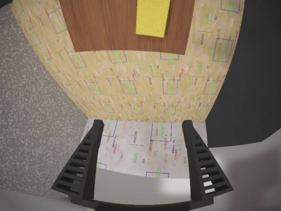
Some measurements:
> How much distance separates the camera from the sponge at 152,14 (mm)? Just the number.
226
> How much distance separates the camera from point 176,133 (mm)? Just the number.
665
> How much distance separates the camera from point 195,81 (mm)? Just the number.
412
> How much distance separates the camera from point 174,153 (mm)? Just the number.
603
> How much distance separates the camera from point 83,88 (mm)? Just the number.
551
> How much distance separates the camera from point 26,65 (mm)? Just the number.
343
